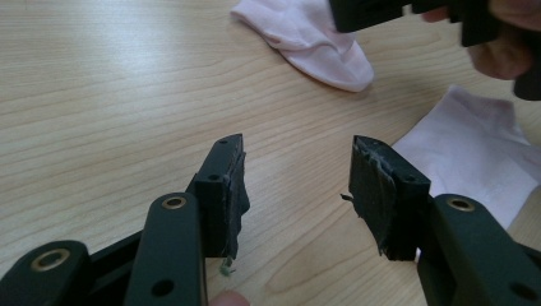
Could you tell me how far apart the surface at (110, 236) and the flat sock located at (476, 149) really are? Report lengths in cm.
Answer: 21.8
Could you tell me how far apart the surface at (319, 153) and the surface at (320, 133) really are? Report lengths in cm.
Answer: 1.6
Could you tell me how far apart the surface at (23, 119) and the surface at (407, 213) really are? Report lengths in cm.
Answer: 15.1
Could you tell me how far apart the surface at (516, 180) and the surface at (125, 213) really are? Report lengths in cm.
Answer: 22.8
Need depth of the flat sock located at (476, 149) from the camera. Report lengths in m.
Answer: 0.186
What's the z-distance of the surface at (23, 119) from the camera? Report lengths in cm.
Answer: 11.7
